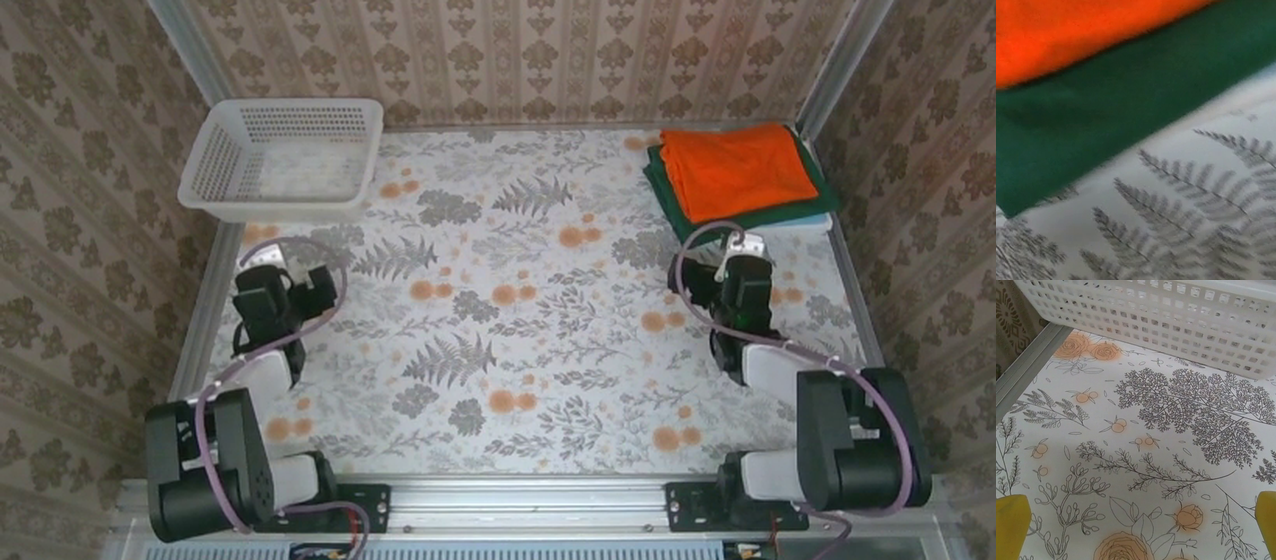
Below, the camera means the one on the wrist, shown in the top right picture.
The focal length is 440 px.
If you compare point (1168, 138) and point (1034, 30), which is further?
point (1168, 138)

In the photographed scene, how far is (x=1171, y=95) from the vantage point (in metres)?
0.168

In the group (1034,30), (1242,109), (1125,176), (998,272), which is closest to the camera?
(1034,30)

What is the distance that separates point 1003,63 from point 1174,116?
0.066m

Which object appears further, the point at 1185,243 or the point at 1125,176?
the point at 1125,176

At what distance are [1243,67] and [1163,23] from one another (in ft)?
0.113

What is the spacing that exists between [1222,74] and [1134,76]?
0.033 m

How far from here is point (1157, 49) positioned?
0.565 feet

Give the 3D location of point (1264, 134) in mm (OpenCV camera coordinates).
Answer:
(59, -2, 219)

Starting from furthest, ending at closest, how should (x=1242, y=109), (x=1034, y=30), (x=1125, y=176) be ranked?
(x=1242, y=109) > (x=1125, y=176) > (x=1034, y=30)

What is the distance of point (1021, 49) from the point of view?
0.509ft

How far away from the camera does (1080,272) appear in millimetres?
178

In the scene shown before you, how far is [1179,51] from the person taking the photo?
17.1 cm

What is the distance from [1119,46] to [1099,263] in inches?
3.45

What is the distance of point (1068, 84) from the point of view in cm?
16.8

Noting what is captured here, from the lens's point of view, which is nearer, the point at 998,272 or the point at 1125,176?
the point at 998,272

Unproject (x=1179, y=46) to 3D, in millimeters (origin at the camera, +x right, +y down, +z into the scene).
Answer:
(16, -35, 172)

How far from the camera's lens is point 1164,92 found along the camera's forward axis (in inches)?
6.57

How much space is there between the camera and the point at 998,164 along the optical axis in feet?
0.528

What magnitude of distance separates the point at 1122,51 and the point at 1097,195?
0.219 ft

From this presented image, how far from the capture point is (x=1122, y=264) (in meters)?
0.180

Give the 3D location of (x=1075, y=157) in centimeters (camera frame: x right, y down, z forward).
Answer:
(-2.3, 0.7, 16.4)
